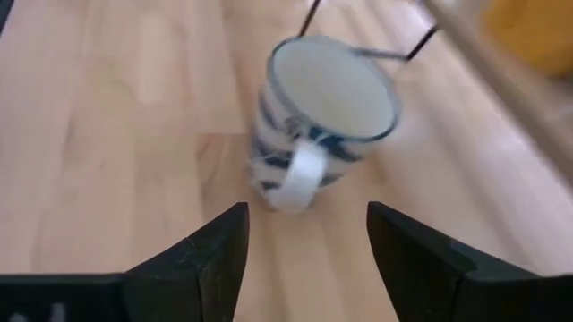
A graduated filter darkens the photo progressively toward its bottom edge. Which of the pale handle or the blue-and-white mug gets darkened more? The pale handle.
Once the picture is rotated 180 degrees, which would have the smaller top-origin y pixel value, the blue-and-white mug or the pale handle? The pale handle.
